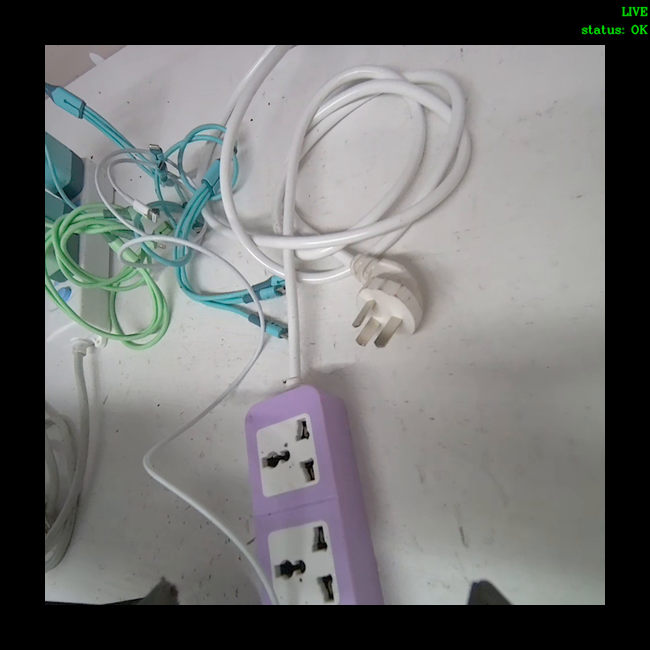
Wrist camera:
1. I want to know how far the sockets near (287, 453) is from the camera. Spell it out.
Twenty centimetres
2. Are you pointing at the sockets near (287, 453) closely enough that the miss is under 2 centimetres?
No
